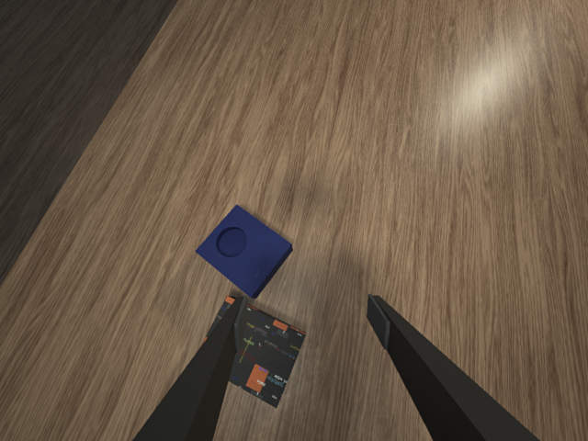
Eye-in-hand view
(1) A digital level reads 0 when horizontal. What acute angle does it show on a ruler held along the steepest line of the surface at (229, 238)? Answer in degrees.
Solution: 1 degree
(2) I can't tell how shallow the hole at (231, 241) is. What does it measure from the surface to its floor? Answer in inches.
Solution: 0.4 inches
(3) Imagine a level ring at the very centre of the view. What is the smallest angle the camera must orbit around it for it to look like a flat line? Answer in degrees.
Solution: 70 degrees
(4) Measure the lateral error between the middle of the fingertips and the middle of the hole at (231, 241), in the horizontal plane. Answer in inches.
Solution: 4.1 inches
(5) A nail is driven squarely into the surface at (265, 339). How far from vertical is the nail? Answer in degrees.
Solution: 0 degrees
